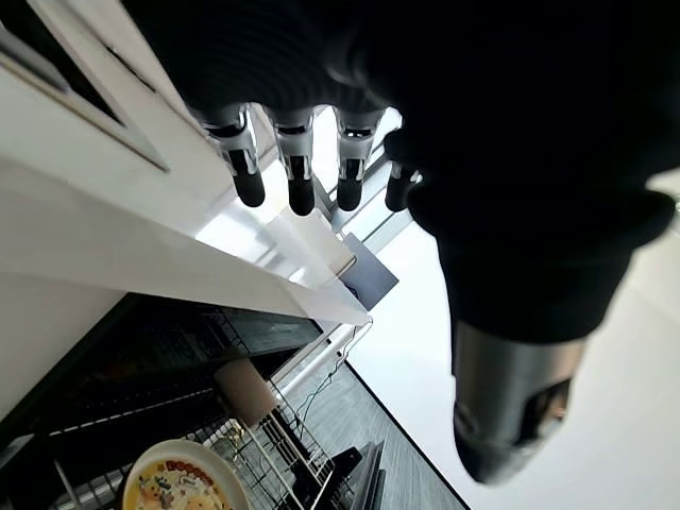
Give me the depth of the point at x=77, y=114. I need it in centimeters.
15
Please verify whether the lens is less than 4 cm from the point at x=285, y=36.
No.
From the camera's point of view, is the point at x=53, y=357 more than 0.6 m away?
No.
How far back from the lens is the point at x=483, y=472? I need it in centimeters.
9
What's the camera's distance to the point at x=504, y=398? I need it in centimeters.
7
